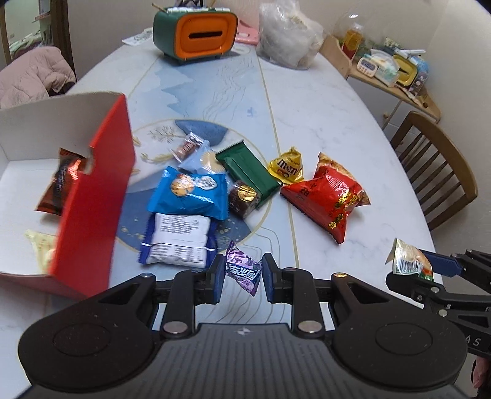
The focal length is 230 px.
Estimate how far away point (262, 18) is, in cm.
51.4
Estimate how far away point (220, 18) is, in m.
0.441
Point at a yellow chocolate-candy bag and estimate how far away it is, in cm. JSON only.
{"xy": [287, 167], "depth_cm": 31.0}
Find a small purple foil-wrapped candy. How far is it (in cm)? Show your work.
Location: (243, 270)
Endpoints: (225, 254), (259, 282)
Span in pixels = √((259 - 225)² + (282 - 254)²) = 44 px
Physical span ≈ 2.8 cm
Depth = focal length × physical span / span in pixels = 230 × 2.8 / 44 = 14.6 cm
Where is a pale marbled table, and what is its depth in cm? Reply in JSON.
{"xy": [338, 123], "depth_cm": 46.2}
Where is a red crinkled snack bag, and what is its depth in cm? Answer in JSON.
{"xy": [328, 196], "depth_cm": 26.1}
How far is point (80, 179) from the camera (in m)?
0.148
